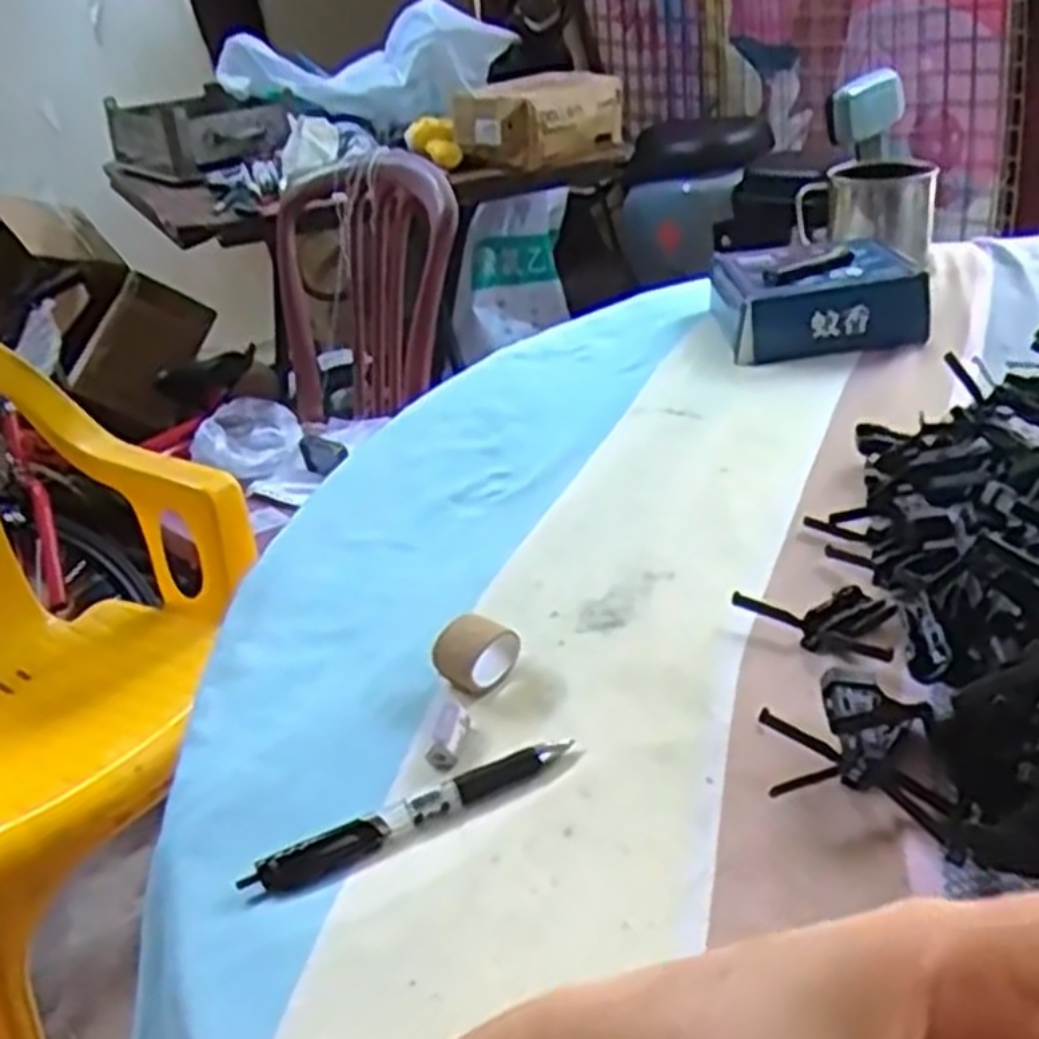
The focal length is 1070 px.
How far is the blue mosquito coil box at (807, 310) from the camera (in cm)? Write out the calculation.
Edge pixels: (711, 311), (930, 291)
True size across the line of sight ≈ 17.7 cm
Size in the image = √((930 - 711)² + (311 - 291)²) = 220 px
Distance from the camera = focal length · true size / size in the image = 1070 · 17.7 / 220 = 86.1 cm
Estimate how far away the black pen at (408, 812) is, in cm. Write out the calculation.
Edge pixels: (239, 890), (568, 751)
True size across the line of sight ≈ 14.7 cm
Size in the image = √((568 - 239)² + (890 - 751)²) = 357 px
Distance from the camera = focal length · true size / size in the image = 1070 · 14.7 / 357 = 44.1 cm
